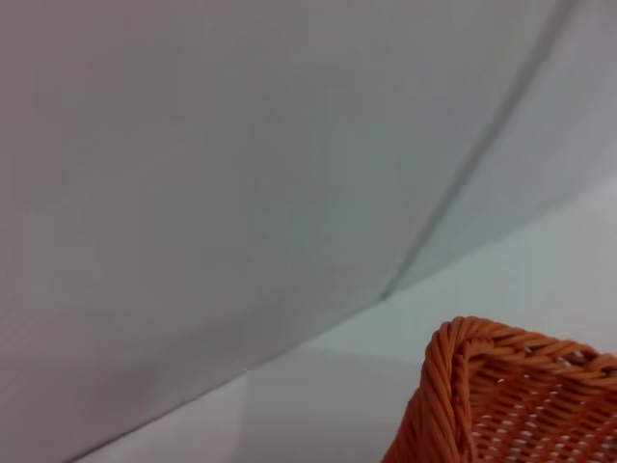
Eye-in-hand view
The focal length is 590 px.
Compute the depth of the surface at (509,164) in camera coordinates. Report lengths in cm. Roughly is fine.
It's roughly 35 centimeters from the lens.
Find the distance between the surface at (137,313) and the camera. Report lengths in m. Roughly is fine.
0.22 meters or so.
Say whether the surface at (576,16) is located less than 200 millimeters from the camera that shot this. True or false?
false
